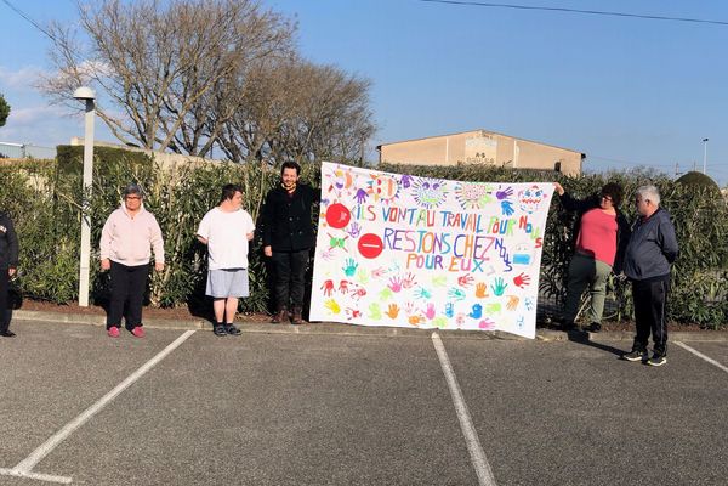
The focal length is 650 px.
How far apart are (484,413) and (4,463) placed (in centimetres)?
331

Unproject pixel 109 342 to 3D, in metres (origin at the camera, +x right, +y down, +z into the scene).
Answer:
(-2.69, 1.04, 6.91)

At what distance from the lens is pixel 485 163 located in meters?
8.56

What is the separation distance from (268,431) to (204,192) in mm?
4124

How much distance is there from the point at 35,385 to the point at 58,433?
1.16 m

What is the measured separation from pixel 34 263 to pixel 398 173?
481cm

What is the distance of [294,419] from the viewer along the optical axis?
191 inches

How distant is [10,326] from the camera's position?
7.42 m

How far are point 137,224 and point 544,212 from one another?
454cm

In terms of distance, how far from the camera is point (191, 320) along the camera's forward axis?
7.69m

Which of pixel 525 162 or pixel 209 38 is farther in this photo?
pixel 525 162

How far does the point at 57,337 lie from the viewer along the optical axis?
7023 mm

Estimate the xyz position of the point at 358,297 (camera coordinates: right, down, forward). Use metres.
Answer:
(-0.06, 0.63, 7.59)

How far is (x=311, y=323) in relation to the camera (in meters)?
7.68

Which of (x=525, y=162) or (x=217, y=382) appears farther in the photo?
(x=525, y=162)

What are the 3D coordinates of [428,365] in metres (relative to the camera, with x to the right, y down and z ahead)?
(0.63, 1.19, 6.36)

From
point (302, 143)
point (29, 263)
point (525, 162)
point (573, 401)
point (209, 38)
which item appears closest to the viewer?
point (573, 401)

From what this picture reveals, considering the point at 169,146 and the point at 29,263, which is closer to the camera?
the point at 29,263

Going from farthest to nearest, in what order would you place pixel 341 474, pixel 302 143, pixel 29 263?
pixel 302 143 → pixel 29 263 → pixel 341 474

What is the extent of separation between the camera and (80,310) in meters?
8.04

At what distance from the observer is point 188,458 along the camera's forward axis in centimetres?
411

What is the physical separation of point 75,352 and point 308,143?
41207 millimetres

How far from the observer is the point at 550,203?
299 inches
